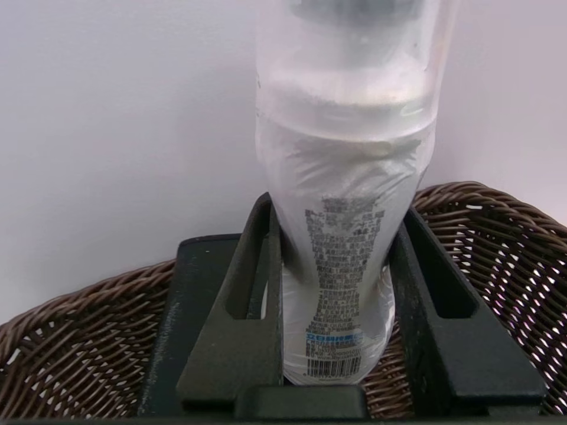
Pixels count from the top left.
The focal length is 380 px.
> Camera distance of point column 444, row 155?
around 22.6 cm
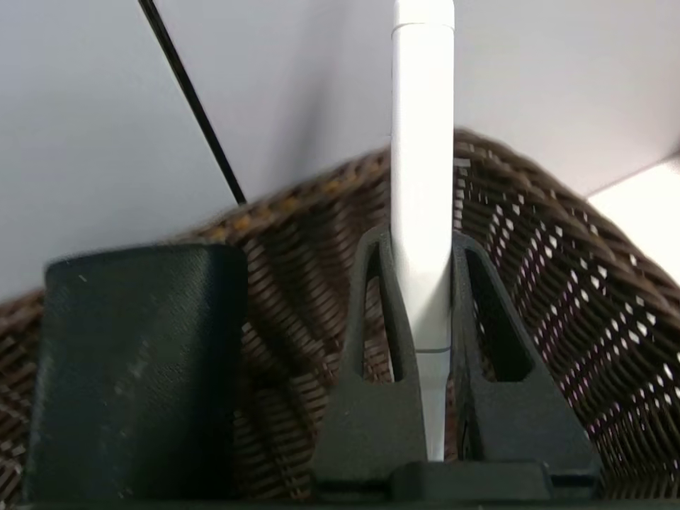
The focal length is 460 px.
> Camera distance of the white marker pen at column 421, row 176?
around 14.3 cm
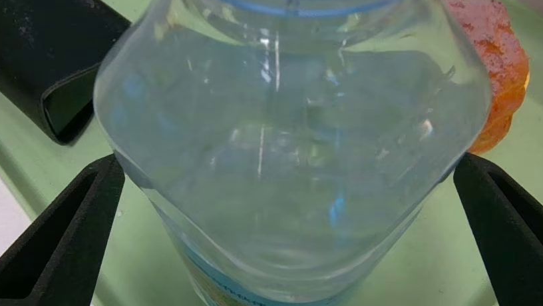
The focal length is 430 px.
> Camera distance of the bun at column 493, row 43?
around 17.7 cm
